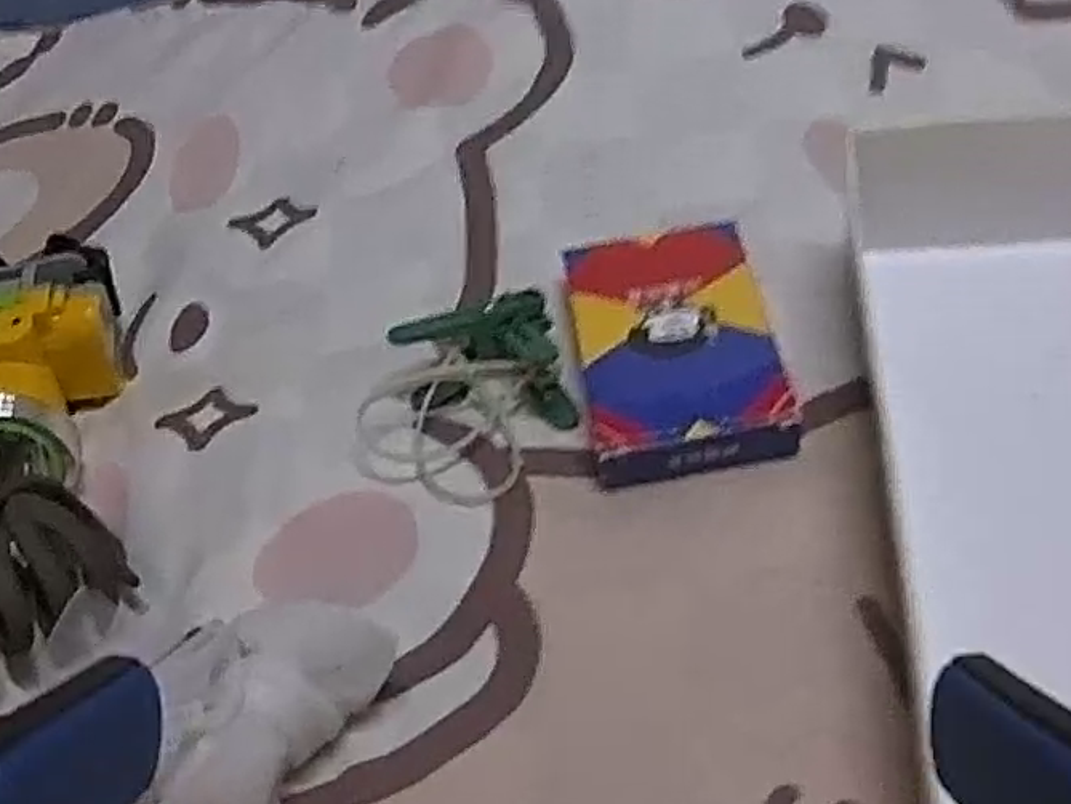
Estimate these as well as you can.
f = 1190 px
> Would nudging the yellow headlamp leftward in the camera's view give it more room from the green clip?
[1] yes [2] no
[1]
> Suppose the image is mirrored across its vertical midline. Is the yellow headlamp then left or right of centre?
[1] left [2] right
[2]
